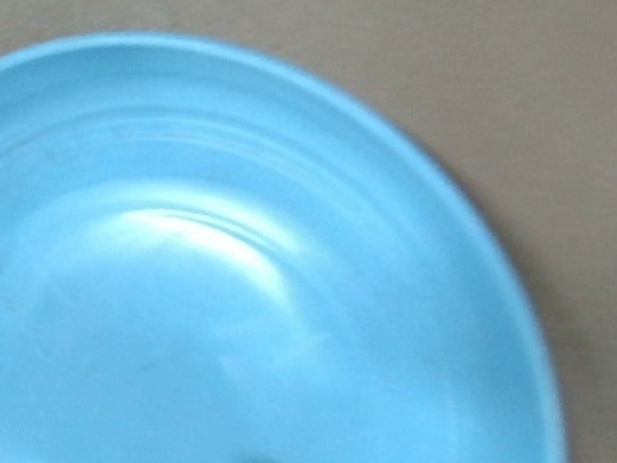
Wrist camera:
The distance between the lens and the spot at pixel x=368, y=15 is 17.9 cm.
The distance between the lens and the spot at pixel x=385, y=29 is 17.9 cm.
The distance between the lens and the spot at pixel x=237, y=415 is 18.2 cm.
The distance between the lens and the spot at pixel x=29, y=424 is 19.2 cm.
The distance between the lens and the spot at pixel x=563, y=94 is 17.3 cm.
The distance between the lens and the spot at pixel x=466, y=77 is 17.6 cm.
